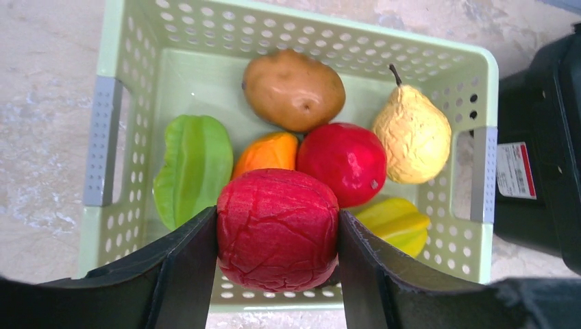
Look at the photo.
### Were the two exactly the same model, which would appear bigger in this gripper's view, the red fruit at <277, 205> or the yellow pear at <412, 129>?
The red fruit

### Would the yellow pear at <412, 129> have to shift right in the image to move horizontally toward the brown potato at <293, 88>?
No

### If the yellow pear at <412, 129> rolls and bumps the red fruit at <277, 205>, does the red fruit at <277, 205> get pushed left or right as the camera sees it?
Left

